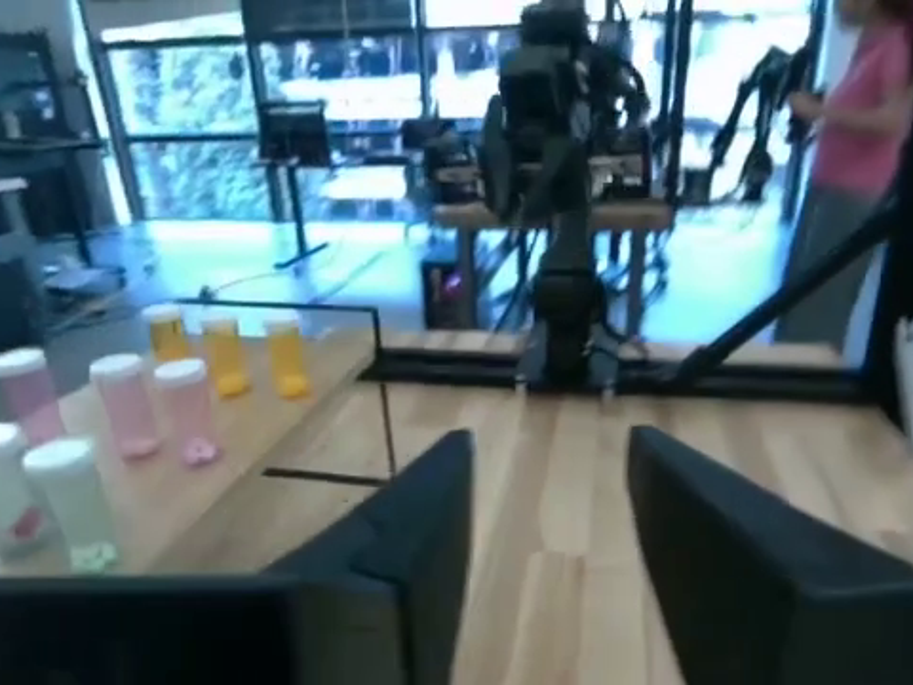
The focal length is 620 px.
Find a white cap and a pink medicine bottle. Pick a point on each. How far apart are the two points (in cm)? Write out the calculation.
White cap: pixel (18, 362), depth ≈ 36.7 cm
Pink medicine bottle: pixel (183, 383), depth ≈ 34.7 cm
Gap in the image plane ≈ 11.1 cm
Depth gap = 36.7 - 34.7 = 2.0 cm
Total distance = √(gap in the image plane² + depth gap²) = √(11.1² + 2.0²) = 11.3 cm
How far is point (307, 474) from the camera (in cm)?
61.9
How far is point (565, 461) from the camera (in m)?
0.63
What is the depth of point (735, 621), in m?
0.07
